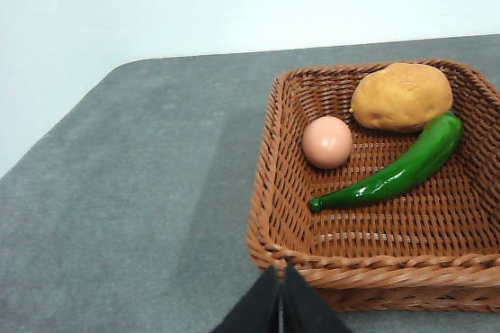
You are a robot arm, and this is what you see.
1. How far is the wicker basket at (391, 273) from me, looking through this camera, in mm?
~193 mm
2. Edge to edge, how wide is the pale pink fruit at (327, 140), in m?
~0.044 m
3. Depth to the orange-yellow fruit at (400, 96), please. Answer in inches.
~14.3 in
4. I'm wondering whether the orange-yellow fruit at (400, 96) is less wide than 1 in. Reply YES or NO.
NO
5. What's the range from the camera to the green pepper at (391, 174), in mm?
~310 mm
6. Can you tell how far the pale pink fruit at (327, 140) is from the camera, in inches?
~13.3 in
